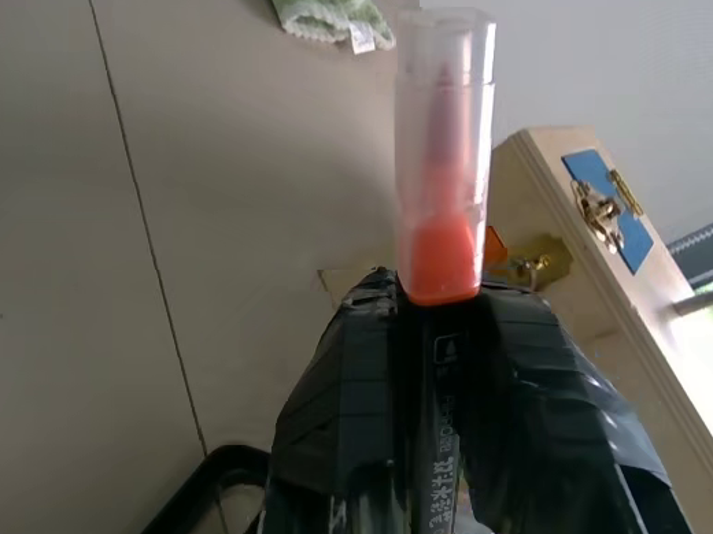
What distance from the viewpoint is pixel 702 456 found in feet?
0.63

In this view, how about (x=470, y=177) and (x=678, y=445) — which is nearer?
(x=470, y=177)

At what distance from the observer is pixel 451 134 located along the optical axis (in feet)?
0.21

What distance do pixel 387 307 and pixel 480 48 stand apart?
3.6cm

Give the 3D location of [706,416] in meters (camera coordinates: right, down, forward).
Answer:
(0.128, 0.055, 0.194)

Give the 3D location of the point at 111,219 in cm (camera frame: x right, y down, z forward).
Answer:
(-9.6, -1.9, 21.4)

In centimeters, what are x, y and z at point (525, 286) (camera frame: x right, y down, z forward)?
(6.8, 0.8, 21.6)

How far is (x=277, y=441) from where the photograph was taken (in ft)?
0.21

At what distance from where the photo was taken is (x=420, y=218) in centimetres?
6.8

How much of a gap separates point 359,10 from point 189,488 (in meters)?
0.33

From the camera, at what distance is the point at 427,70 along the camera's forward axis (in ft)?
0.20

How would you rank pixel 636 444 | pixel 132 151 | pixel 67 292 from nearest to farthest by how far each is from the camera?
pixel 636 444 < pixel 67 292 < pixel 132 151

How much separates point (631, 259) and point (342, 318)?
0.19 meters

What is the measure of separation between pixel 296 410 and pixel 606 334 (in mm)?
173

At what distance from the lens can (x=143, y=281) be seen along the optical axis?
21.2 cm

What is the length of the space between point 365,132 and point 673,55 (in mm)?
372

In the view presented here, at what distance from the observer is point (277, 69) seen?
1.114 ft

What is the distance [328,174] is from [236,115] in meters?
0.07

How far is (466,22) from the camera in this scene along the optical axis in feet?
0.20

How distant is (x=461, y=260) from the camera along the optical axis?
70 millimetres

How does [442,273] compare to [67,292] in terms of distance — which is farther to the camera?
[67,292]

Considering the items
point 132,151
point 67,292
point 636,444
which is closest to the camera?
point 636,444

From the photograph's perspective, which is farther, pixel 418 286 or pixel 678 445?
pixel 678 445
